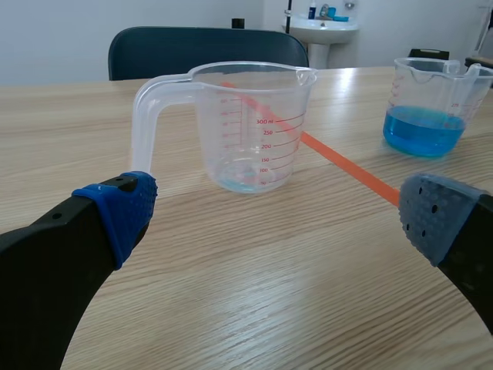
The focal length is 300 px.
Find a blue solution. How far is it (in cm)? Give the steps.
Pixel: (420, 131)
Edges: (418, 155), (428, 108)
Apparent span = sqrt((428 - 418)**2 + (155 - 108)**2) = 48 px
Physical span ~ 5.0 cm
Distance = focal length * physical span / apparent span = 300 * 5.0 / 48 = 31.2 cm
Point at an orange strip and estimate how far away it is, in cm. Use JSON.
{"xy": [350, 167], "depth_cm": 29.4}
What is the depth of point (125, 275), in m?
0.169
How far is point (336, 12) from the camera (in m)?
2.239
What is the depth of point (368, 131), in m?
0.380
